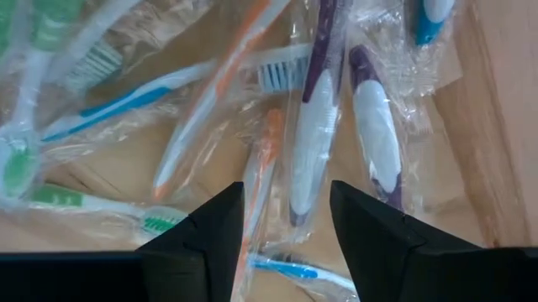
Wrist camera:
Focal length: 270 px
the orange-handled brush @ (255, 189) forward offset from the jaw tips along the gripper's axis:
1 in
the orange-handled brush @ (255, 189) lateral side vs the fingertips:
Left
